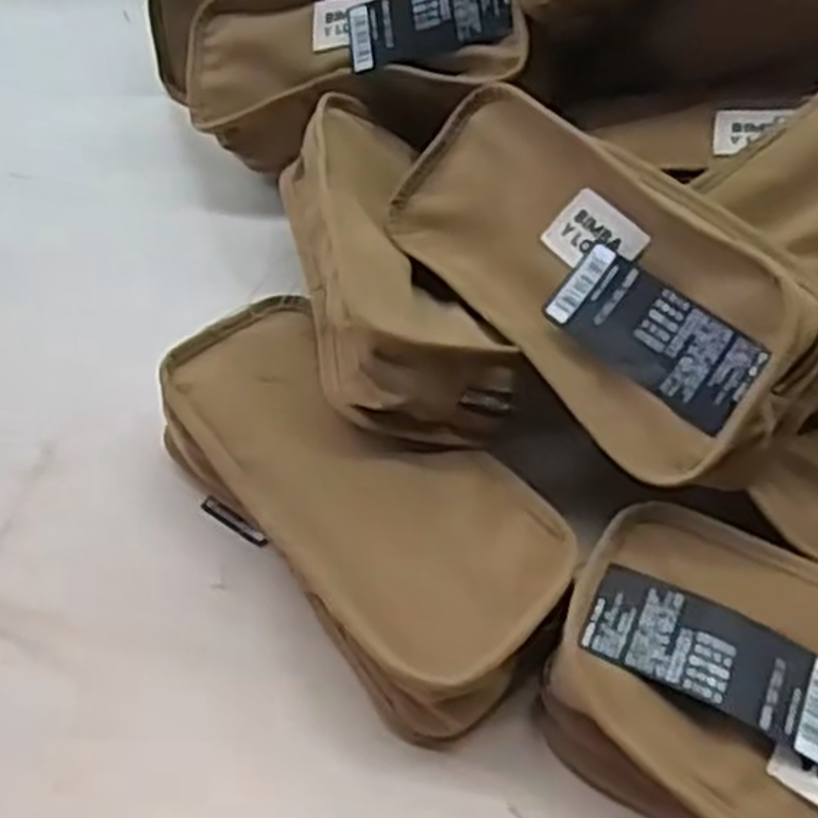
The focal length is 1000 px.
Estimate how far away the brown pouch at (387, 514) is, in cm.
40.9
